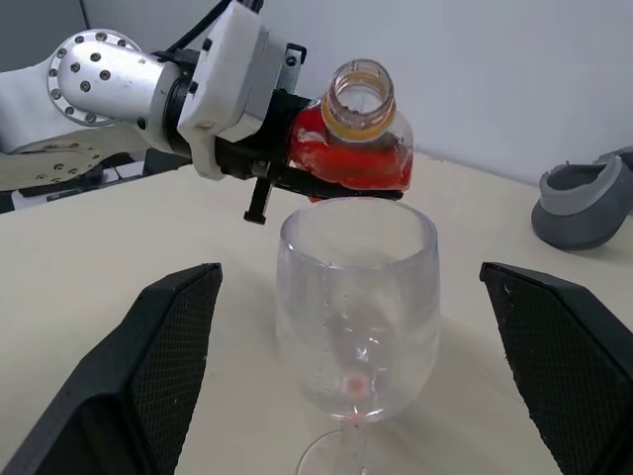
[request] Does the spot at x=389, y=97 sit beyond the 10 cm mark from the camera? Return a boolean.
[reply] true
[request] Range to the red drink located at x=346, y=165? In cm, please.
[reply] 19.6
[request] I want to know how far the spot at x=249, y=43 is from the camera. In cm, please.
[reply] 16.4
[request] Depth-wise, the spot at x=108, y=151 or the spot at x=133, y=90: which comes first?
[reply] spot at x=133, y=90
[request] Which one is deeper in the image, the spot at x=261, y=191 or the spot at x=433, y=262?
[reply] spot at x=261, y=191
